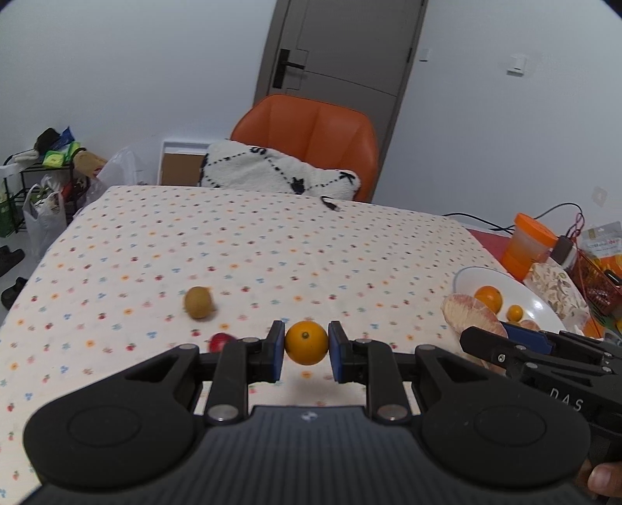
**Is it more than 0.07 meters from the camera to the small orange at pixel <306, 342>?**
yes

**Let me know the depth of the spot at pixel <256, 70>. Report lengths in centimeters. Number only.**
129.7

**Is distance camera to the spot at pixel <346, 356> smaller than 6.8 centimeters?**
no

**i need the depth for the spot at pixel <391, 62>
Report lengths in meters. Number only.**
1.391

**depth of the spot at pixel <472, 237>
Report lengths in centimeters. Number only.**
53.4

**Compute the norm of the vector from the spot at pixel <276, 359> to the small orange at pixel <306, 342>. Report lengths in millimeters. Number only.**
35

